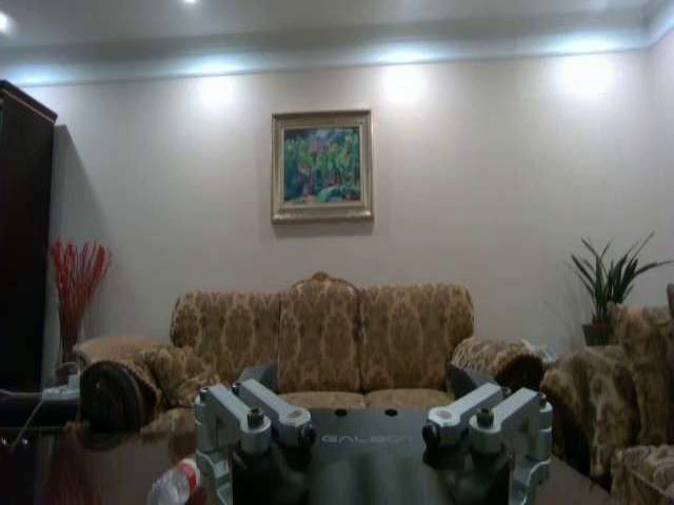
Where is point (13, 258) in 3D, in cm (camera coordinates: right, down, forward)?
(-228.2, 0.3, 236.3)

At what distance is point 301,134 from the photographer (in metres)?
2.652

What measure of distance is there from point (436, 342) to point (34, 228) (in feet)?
9.726

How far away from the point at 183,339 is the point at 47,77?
7.005ft

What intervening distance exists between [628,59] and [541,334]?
69.38 inches

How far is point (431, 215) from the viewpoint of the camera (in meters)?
2.586

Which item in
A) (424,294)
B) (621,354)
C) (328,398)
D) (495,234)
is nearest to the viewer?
(621,354)

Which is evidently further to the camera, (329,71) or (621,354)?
(329,71)

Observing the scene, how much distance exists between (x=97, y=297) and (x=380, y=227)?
2.222 m

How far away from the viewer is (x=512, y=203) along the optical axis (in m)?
2.565

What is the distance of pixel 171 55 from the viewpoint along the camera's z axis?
2.773 metres

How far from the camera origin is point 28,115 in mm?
2501

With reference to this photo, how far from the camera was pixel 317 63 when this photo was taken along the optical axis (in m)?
2.730

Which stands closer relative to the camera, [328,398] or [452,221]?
[328,398]

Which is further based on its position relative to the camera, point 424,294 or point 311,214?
point 311,214

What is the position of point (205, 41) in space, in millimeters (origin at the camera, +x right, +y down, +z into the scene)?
(-1082, -1312, 2738)

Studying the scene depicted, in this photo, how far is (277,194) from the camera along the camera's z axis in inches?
103.37

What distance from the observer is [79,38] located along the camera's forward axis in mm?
2716

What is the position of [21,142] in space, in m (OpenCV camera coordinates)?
(-2.296, -0.624, 2.441)

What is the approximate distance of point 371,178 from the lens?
2.601 meters

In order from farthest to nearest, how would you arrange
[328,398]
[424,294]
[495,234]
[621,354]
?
[495,234] > [424,294] > [328,398] > [621,354]

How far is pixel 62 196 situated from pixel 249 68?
167.6 centimetres

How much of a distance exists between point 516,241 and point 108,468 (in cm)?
258.9
